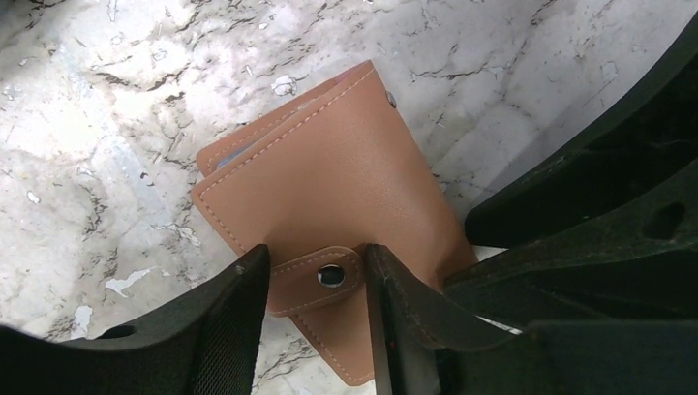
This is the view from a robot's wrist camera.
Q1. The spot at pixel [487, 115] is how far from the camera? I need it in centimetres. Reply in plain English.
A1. In camera coordinates, the spot at pixel [487, 115] has a depth of 16.8 centimetres.

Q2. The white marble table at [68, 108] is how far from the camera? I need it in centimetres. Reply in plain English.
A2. In camera coordinates, the white marble table at [68, 108] has a depth of 14.2 centimetres.

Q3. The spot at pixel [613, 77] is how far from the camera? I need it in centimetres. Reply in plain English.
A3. In camera coordinates, the spot at pixel [613, 77] has a depth of 17.2 centimetres.

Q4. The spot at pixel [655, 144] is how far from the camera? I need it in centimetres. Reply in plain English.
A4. In camera coordinates, the spot at pixel [655, 144] has a depth of 12.3 centimetres.

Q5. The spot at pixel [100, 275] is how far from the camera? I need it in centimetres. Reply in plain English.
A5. In camera coordinates, the spot at pixel [100, 275] has a depth of 15.9 centimetres.

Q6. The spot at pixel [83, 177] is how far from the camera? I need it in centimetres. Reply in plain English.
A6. In camera coordinates, the spot at pixel [83, 177] has a depth of 14.9 centimetres.

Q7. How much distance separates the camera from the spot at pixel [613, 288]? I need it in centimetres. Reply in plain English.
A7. The spot at pixel [613, 288] has a depth from the camera of 11.2 centimetres.

